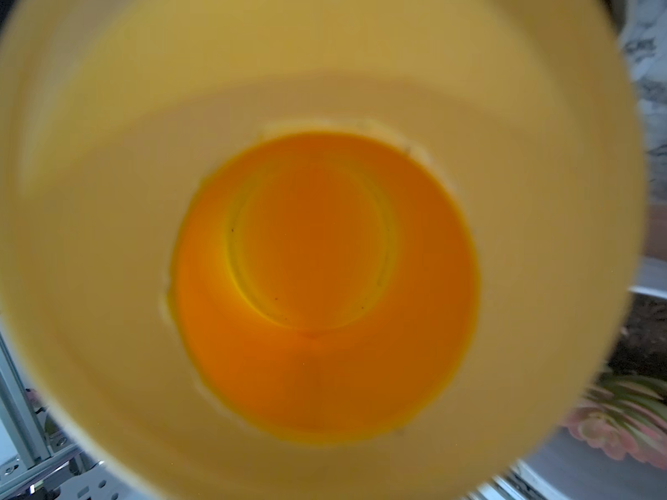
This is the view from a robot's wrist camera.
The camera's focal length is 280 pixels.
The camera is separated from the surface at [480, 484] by 3.4 inches.
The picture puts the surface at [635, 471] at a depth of 6.8 inches.
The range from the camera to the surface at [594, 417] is 7.0 inches.
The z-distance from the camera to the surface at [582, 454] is 7.0 inches.
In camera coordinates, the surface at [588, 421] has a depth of 7.1 inches.
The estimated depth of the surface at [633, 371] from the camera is 6.5 inches.
